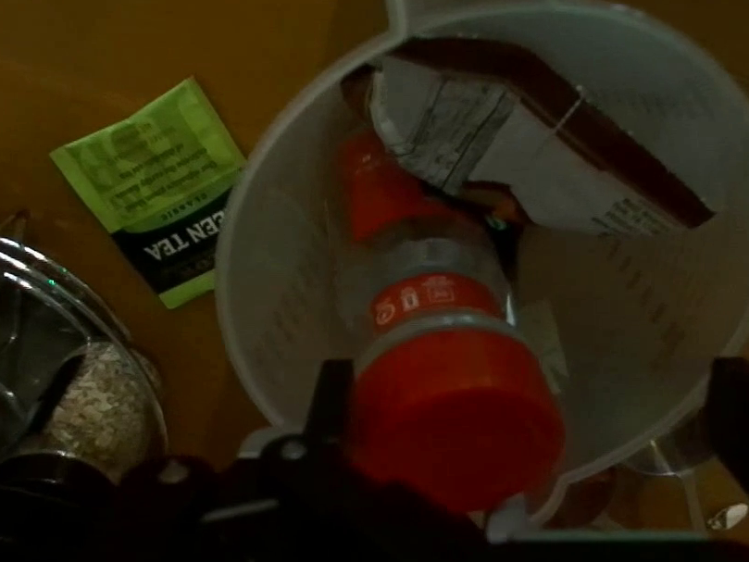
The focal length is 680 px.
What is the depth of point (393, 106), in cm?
17.3
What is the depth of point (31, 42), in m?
0.250
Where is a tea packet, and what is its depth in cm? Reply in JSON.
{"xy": [157, 186], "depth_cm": 27.2}
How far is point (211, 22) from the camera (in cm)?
24.8
